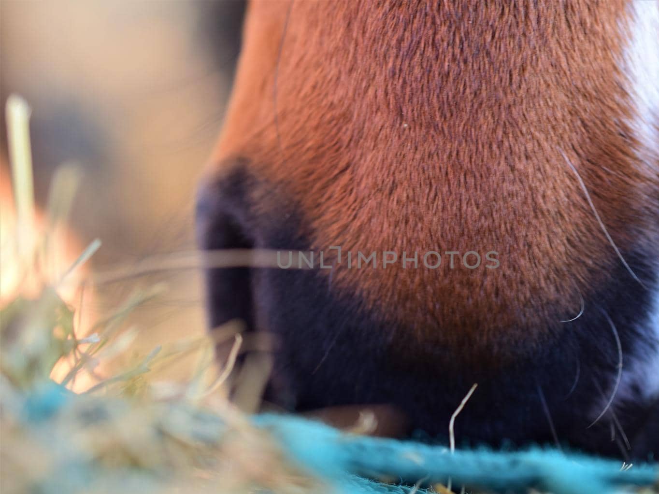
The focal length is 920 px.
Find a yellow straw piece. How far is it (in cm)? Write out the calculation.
Location: (21, 171)
Edge pixels: (16, 95), (24, 262)
Apparent span = √((24 - 16)² + (262 - 95)²) = 167 px
Physical span ≈ 3.8 cm
Distance from the camera = focal length · physical span / apparent span = 920 · 3.8 / 167 = 20.9 cm
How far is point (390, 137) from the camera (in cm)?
17.3
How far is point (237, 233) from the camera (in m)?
0.201
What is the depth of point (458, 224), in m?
0.171
